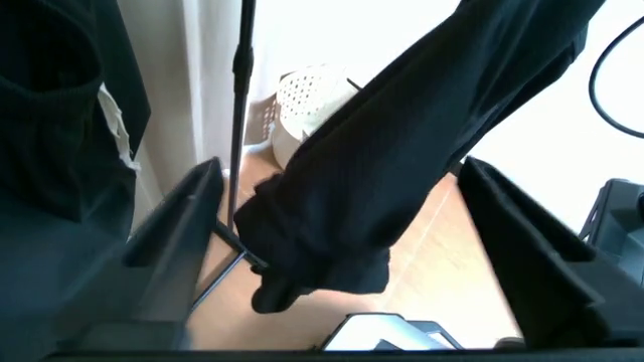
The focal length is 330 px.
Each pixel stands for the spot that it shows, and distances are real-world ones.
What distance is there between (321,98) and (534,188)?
1037 millimetres

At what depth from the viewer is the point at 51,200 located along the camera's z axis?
0.875ft

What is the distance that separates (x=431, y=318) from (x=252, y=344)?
67.9 centimetres

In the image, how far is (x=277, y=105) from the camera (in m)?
1.176

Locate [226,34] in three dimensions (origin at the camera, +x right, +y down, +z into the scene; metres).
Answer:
(-0.224, -0.359, 0.796)

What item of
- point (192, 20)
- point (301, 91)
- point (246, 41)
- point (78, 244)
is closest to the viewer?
point (78, 244)

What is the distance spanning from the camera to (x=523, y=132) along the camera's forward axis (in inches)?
51.91

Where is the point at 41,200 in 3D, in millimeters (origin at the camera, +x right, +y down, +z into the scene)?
(-222, 16, 260)

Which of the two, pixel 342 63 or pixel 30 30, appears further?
pixel 342 63

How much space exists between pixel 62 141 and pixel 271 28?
74.5 cm

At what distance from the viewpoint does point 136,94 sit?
484mm

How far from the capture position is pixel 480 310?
131.4cm

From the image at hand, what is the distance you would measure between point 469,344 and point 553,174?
0.780 m

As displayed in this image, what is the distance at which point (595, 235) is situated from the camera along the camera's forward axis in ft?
1.538

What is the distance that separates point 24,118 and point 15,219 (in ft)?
0.304

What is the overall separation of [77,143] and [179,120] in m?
0.631

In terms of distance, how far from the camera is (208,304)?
1.103m

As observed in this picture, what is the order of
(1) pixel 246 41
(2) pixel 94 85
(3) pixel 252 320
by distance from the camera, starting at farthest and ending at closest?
(3) pixel 252 320, (1) pixel 246 41, (2) pixel 94 85

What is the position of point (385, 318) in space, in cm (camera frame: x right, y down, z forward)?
(19.7, 40.1, 95.2)

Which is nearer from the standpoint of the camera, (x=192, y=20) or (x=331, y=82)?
(x=192, y=20)

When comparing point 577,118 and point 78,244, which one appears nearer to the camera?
point 78,244

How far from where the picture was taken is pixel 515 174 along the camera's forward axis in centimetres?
145.4

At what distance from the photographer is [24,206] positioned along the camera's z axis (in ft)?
0.849
